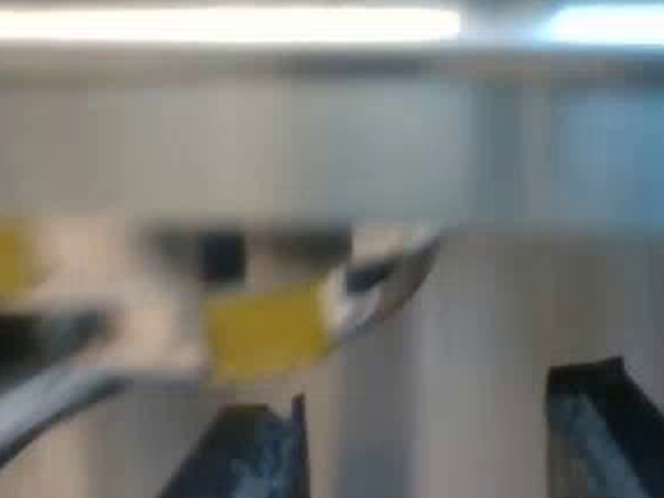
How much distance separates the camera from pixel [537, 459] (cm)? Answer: about 23.7 centimetres
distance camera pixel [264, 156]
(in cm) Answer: about 10.2 centimetres
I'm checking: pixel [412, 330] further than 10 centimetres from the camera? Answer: yes
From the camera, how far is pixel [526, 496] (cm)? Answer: about 24.1 centimetres
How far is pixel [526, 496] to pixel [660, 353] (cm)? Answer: about 3.5 centimetres
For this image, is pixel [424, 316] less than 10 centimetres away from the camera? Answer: no
